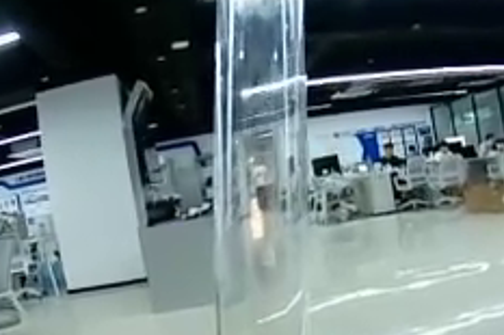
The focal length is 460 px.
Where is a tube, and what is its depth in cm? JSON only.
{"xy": [258, 156], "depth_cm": 9.6}
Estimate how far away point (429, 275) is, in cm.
344.7
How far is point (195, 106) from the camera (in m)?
5.38
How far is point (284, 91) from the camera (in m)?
0.10
